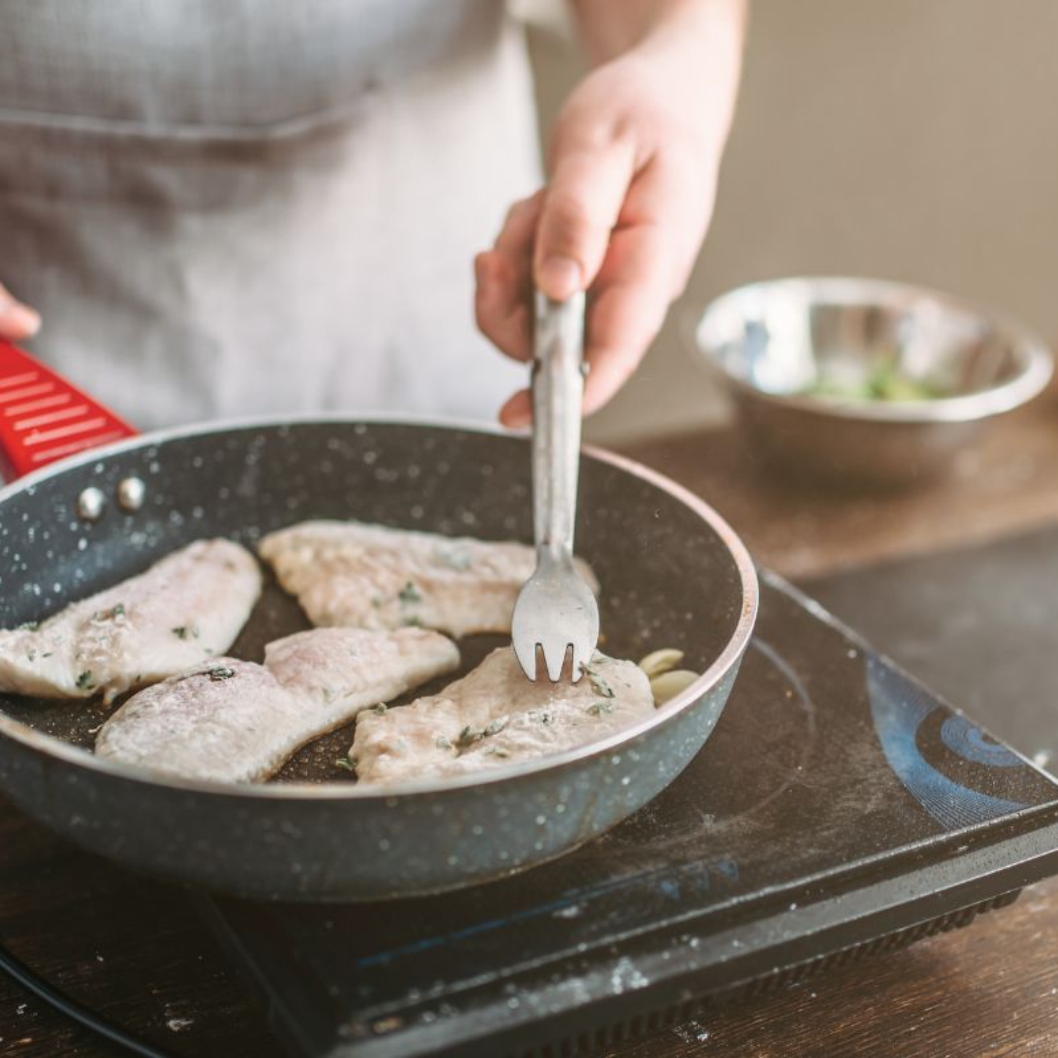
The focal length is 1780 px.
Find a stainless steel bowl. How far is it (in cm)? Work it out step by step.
Position in the image: (854, 348)
Opposite edges: (702, 358), (1038, 389)
Size in pixels = sqrt((1038 - 702)**2 + (389 - 358)**2) = 337 px
Real size ~ 17.5 cm
Distance = focal length * real size / size in pixels = 1780 * 17.5 / 337 = 92.4 cm
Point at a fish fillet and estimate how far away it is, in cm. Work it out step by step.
Position in the image: (270, 701)
Opposite edges: (98, 755), (450, 644)
Size in pixels = sqrt((450 - 98)**2 + (755 - 644)**2) = 369 px
Real size ~ 12.3 cm
Distance = focal length * real size / size in pixels = 1780 * 12.3 / 369 = 59.3 cm
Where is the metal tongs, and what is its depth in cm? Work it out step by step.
Position in the image: (554, 499)
Opposite edges: (554, 681), (558, 302)
Size in pixels = sqrt((558 - 554)**2 + (681 - 302)**2) = 379 px
Real size ~ 12.8 cm
Distance = focal length * real size / size in pixels = 1780 * 12.8 / 379 = 60.1 cm
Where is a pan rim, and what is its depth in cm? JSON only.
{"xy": [314, 793], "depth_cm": 47.9}
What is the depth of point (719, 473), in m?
0.87
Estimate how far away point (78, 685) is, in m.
0.61
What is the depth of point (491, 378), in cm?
92.2
